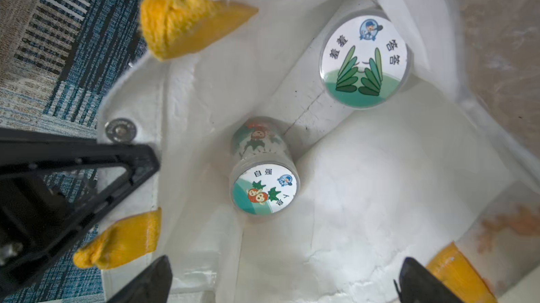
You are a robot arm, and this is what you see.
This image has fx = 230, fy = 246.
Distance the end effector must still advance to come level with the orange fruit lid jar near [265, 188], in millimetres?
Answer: 155 mm
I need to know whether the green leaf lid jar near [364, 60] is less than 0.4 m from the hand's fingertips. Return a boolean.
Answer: true
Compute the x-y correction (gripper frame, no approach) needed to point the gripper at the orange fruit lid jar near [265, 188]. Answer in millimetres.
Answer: left: 26 mm, down: 76 mm
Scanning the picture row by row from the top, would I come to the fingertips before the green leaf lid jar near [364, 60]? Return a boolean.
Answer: false
